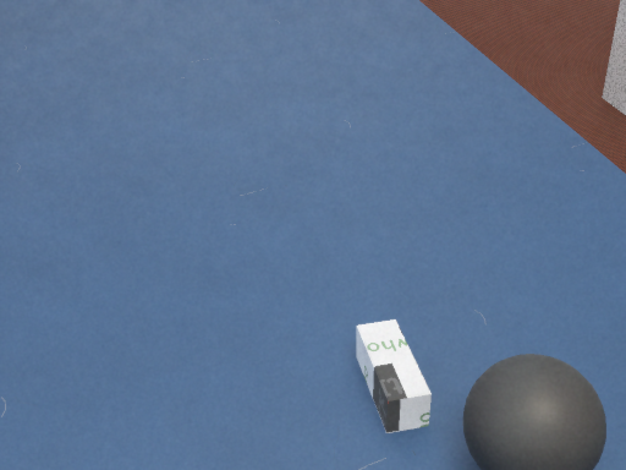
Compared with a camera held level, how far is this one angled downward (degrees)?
33
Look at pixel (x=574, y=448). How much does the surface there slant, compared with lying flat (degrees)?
64
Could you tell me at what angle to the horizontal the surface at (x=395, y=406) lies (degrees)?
89
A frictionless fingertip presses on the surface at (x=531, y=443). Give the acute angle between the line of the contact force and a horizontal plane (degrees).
28
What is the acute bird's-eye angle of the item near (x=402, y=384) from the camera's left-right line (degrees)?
78
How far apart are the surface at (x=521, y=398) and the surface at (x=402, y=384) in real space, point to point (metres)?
0.07
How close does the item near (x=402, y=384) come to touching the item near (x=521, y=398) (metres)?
0.02
